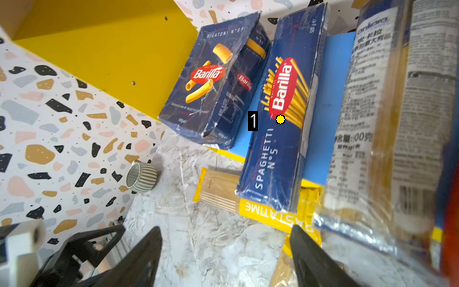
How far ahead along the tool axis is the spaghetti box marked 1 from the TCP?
4.7 inches
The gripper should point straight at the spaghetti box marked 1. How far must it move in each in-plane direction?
right by 2.7 inches; up by 1.0 inches
